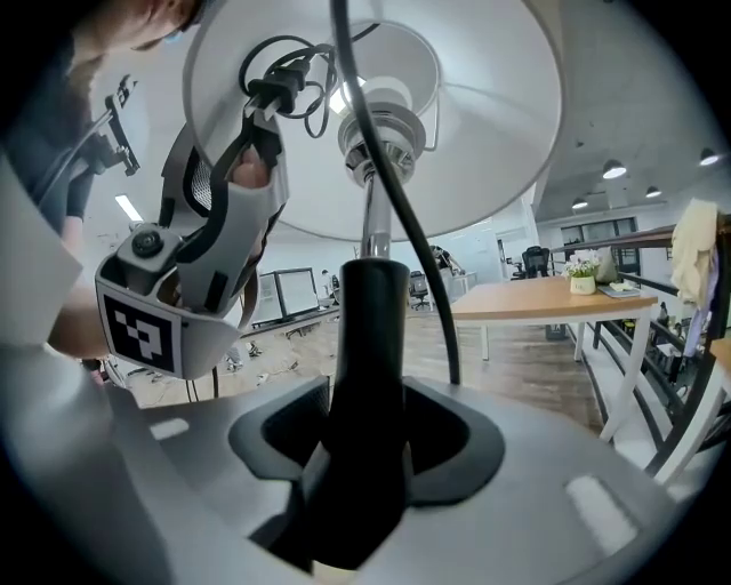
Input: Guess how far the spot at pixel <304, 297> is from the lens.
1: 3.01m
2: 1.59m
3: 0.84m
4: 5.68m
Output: 2
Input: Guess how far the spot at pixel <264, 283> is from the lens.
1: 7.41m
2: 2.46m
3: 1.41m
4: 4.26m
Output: 3
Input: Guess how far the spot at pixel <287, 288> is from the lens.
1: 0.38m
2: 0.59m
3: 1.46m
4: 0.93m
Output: 3
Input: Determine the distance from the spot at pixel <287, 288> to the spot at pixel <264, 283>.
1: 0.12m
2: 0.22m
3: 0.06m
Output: 2
